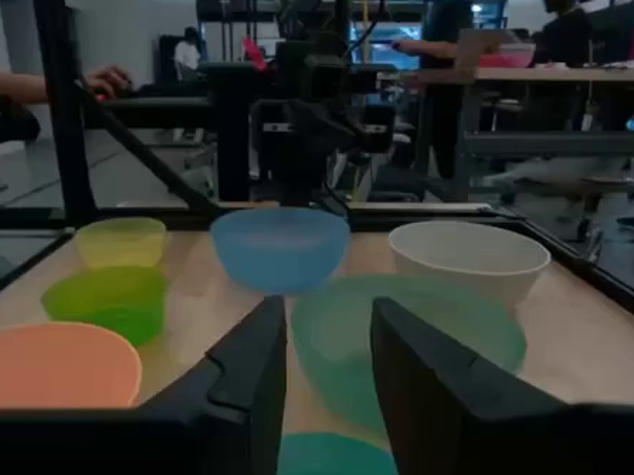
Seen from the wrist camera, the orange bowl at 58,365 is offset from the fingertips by seven inches to the left.
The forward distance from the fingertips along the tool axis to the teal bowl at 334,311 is eleven inches.
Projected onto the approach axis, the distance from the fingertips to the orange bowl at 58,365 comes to eight inches.
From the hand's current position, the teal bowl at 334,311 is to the right.
